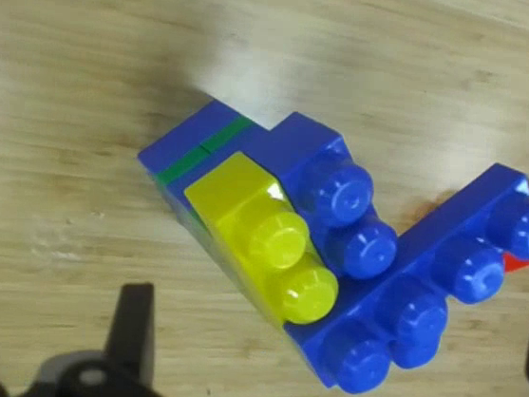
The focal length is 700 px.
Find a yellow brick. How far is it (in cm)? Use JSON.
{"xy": [254, 222], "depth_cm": 27.3}
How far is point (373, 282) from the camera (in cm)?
30.3
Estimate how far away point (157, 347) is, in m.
0.49
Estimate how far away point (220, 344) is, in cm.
51.6
